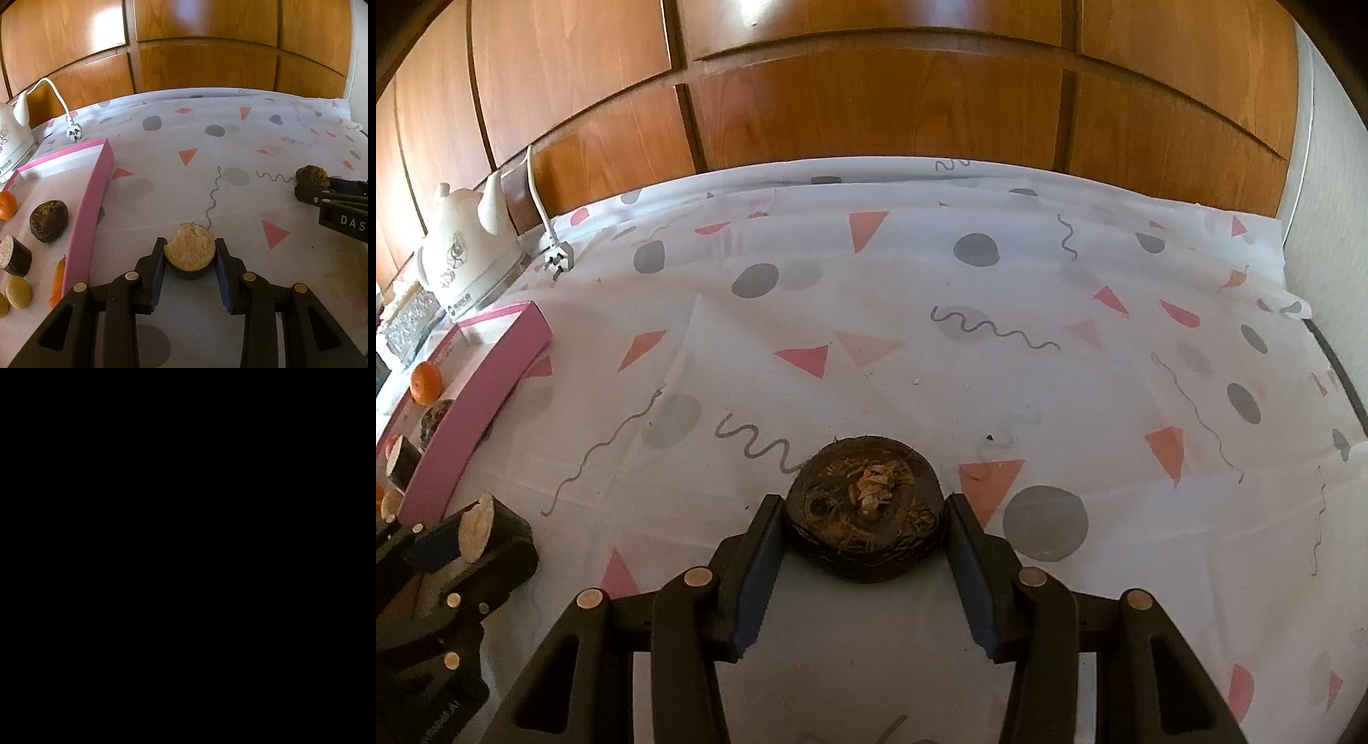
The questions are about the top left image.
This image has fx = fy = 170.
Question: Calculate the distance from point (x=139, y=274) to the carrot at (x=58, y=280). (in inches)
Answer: 2.9 in

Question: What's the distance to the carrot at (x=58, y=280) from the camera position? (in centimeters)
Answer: 8.6 cm

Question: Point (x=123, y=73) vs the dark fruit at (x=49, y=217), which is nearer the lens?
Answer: the dark fruit at (x=49, y=217)

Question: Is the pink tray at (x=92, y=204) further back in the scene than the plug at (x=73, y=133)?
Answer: no

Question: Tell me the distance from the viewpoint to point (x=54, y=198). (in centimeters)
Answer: 16.4 cm

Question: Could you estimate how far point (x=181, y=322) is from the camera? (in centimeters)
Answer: 8.1 cm

